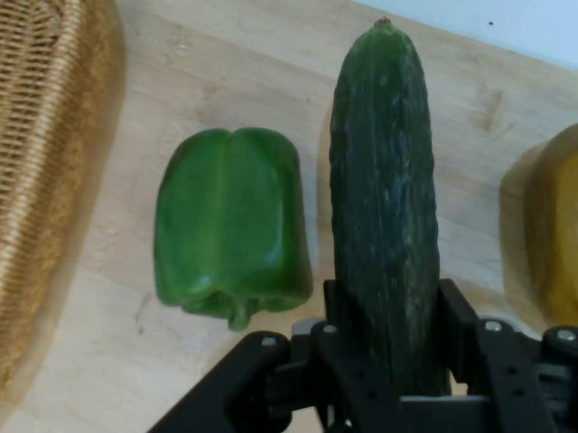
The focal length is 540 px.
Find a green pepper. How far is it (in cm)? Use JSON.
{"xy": [230, 226], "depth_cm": 22.1}
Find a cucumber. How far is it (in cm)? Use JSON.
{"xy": [384, 198], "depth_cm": 15.7}
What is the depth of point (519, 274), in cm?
25.7
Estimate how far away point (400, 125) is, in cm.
15.8
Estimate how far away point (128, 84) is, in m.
0.313
